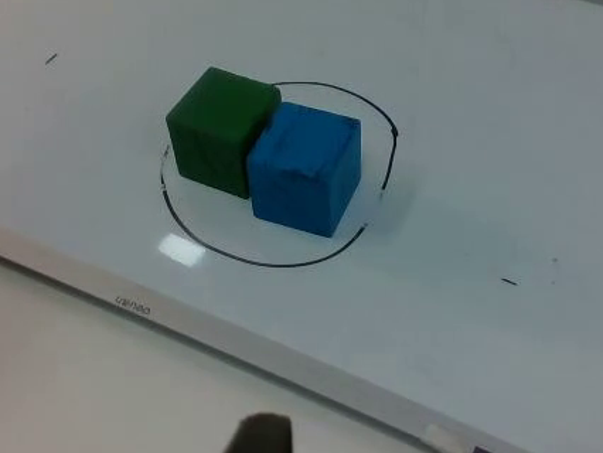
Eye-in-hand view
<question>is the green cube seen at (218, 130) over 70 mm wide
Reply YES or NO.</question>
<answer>NO.</answer>
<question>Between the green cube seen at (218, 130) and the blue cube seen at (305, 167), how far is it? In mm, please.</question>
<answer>~58 mm.</answer>
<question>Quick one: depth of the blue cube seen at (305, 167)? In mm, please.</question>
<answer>~453 mm.</answer>
